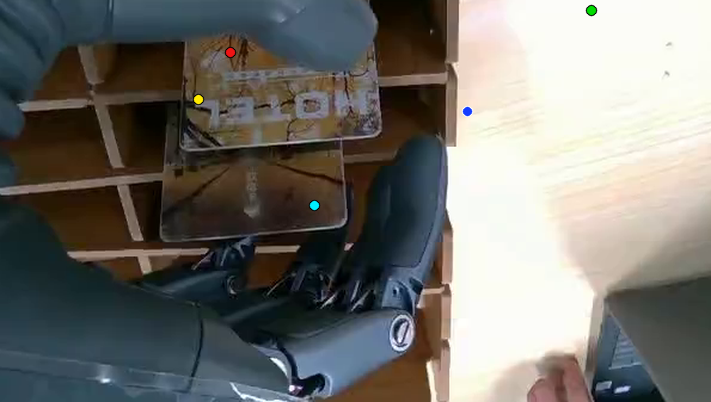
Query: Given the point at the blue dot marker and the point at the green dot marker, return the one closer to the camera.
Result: point at the green dot marker
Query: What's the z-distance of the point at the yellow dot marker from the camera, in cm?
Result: 14.3
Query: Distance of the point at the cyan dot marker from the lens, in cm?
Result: 15.3
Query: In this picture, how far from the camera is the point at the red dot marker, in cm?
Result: 14.7
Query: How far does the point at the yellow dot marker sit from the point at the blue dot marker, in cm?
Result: 15.7
